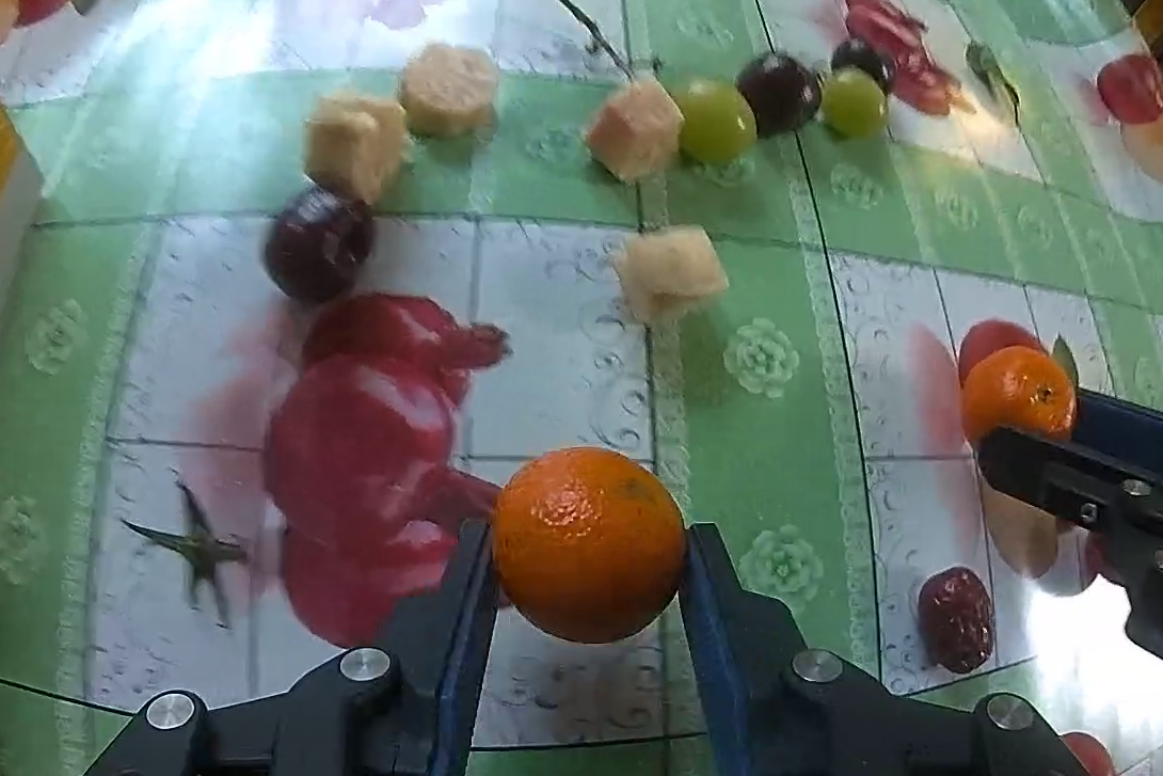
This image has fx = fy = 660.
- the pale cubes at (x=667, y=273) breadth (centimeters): 2.5
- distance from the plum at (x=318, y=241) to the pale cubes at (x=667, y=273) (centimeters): 8.4
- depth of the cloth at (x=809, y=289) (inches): 7.5
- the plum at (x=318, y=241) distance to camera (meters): 0.144
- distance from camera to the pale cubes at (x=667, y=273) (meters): 0.155
